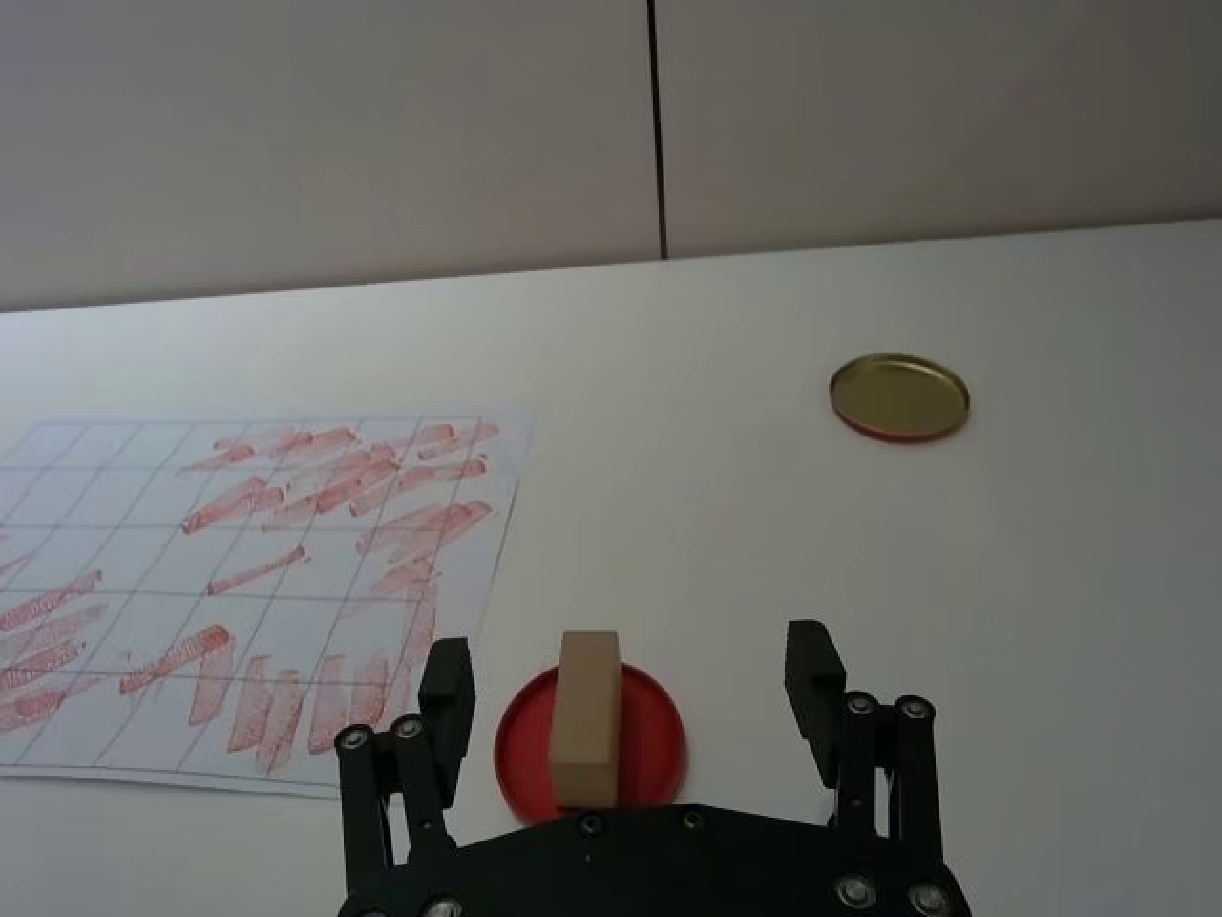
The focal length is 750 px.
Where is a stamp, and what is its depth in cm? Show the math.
Location: (587, 717)
Endpoints: (553, 717), (620, 720)
Size in the image = sqrt((620 - 553)^2 + (720 - 717)^2) = 67 px
Physical size: about 2.1 cm
Distance from the camera = focal length * physical size / size in the image = 750 * 2.1 / 67 = 23.5 cm
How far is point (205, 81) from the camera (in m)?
0.431
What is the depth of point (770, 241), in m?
0.512
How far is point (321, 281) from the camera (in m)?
0.527
